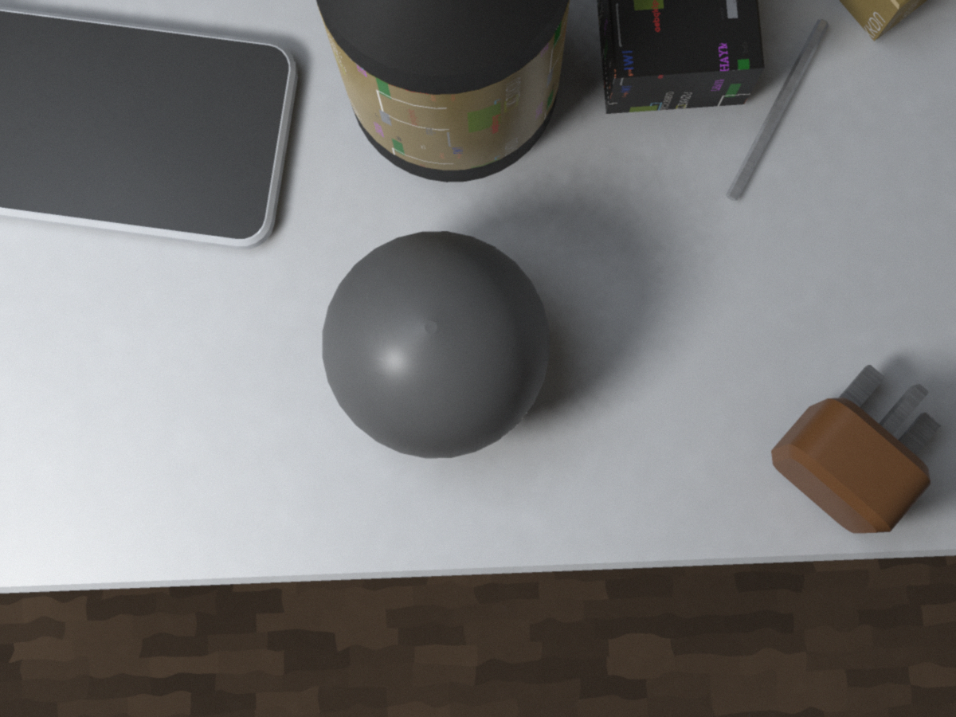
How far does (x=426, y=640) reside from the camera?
1.284 metres

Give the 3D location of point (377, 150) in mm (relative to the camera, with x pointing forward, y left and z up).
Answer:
(453, 33, 67)

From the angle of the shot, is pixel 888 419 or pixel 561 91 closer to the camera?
pixel 888 419

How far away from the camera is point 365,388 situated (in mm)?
386

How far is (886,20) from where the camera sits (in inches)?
17.26

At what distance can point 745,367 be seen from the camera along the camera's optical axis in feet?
1.450

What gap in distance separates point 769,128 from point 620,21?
64 millimetres

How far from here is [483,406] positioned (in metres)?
0.386

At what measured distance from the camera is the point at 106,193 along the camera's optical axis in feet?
1.457

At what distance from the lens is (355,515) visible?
43.8 centimetres

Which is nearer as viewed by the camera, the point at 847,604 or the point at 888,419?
the point at 888,419

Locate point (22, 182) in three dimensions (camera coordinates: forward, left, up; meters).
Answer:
(0.445, 0.145, 0.056)

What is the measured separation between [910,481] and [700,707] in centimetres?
92.4

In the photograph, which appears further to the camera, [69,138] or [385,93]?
[69,138]

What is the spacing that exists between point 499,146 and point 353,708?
3.100 ft

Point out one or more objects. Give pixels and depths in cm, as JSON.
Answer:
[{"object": "plug", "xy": [859, 456], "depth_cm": 39.7}]

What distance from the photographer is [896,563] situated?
1287 millimetres

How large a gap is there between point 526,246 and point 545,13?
112mm
